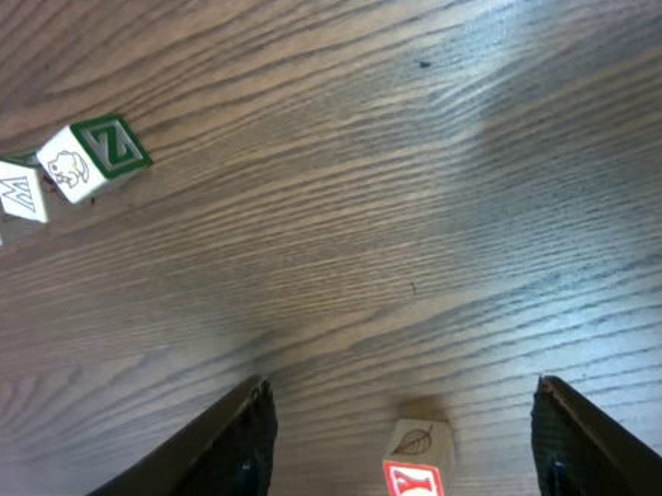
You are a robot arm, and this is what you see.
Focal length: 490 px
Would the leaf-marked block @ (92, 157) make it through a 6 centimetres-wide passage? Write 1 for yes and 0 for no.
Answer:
1
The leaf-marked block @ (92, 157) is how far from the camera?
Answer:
approximately 22.5 centimetres
